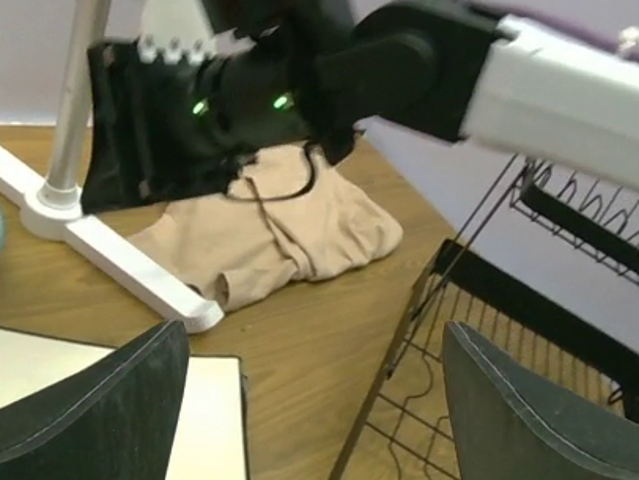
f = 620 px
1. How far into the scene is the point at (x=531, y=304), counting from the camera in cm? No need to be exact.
Around 72 centimetres
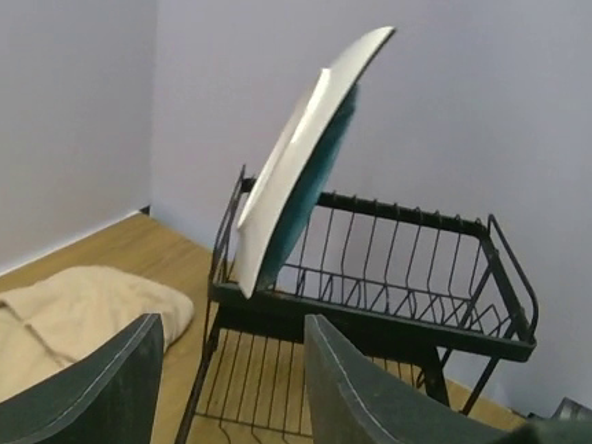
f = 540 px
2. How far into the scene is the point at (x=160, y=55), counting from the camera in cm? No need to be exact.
Around 87 centimetres
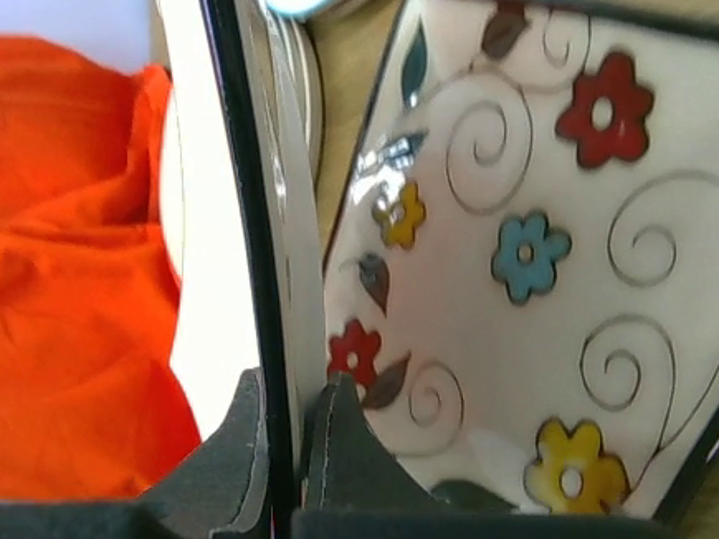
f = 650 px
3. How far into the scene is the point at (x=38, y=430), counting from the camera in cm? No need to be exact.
Around 41 centimetres
